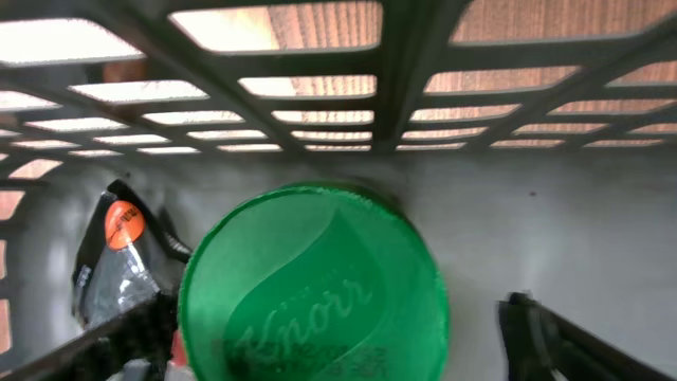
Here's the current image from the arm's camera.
the dark packet located at <116, 265> z-depth: 0.15 m
the green-lidded tub located at <316, 286> camera distance: 0.09 m
pixel <103, 349> depth (from camera): 0.07 m
closer to camera (pixel <616, 360> vs pixel <627, 298>): pixel <616, 360>
pixel <606, 188> distance from viewpoint: 0.16 m
